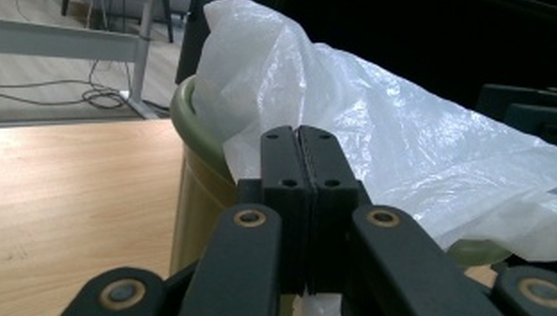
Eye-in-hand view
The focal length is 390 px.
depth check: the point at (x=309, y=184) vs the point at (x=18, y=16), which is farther The point at (x=18, y=16)
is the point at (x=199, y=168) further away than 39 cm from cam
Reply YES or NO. NO
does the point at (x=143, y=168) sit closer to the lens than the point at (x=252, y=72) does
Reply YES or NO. NO
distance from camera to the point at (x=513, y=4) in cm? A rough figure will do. 109 cm
